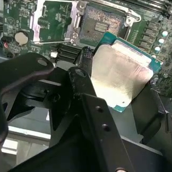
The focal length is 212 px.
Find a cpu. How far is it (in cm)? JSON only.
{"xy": [119, 75], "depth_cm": 14.5}
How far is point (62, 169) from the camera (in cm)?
6.4
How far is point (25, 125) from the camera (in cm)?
23.8
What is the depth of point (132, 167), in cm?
6.7
